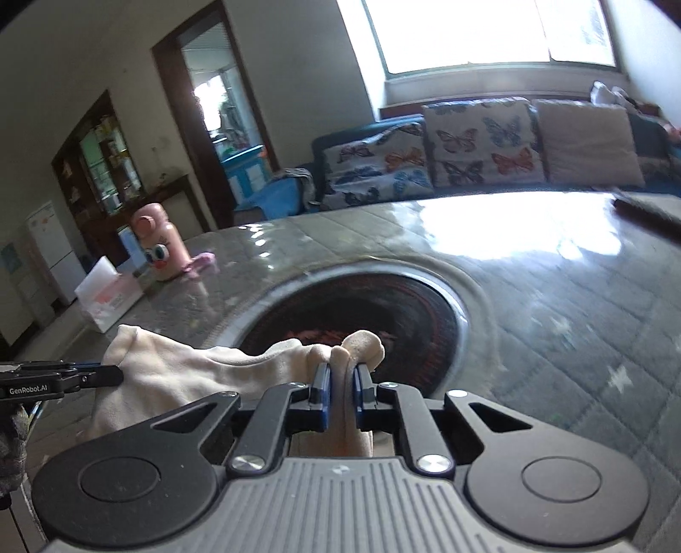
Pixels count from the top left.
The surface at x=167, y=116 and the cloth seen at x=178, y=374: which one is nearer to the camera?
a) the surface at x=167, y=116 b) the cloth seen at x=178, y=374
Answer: b
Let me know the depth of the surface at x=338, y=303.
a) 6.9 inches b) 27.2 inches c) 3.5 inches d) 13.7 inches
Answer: d
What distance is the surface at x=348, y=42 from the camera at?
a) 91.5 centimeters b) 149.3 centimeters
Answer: b
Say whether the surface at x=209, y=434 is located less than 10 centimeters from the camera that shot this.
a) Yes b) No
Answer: a
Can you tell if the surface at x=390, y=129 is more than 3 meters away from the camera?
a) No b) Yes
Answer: a
